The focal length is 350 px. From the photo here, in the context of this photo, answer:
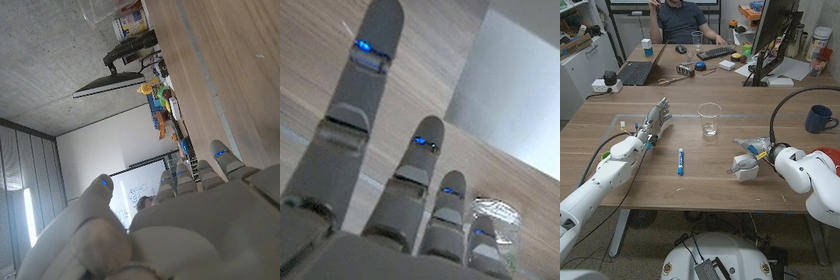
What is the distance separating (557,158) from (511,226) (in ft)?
0.734

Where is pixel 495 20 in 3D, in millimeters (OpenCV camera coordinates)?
(24, -35, 112)

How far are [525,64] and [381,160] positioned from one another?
0.288 meters

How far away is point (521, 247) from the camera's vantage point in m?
0.433

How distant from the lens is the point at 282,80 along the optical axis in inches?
13.67

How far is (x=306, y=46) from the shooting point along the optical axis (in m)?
0.292

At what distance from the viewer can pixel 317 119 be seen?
0.380 meters

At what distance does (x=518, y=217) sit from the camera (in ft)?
1.182

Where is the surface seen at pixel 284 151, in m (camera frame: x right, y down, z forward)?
(-0.158, 0.017, 0.488)

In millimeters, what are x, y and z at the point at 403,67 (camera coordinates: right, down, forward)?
(-9, -45, 261)

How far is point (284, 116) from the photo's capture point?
0.404 metres

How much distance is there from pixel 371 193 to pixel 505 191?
20.6 cm

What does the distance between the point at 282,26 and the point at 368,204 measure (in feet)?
0.943

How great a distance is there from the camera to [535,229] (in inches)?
14.81

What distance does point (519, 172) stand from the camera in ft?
0.984

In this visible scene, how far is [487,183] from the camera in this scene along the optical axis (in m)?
0.337
